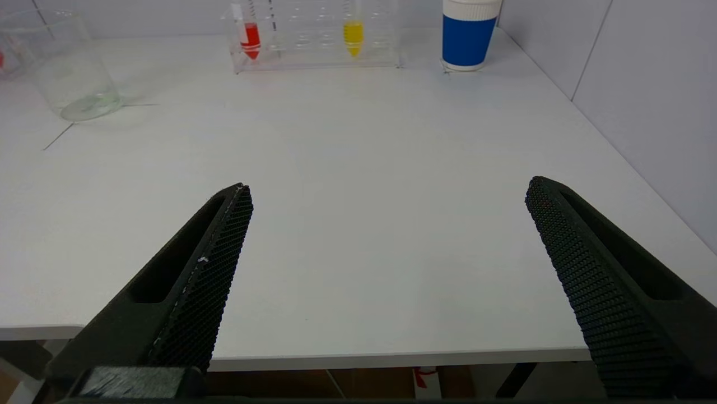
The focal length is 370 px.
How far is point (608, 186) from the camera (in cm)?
31.7
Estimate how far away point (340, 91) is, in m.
0.462
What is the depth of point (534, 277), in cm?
25.0
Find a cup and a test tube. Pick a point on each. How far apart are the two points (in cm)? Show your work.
Cup: pixel (46, 34), depth ≈ 36.2 cm
Test tube: pixel (354, 20), depth ≈ 50.1 cm
Offset in the image plane ≈ 31.8 cm
Depth offset = 50.1 - 36.2 = 13.9 cm
Straight-line distance = sqrt(offset in the image plane^2 + depth offset^2) = sqrt(31.8^2 + 13.9^2) = 34.7 cm
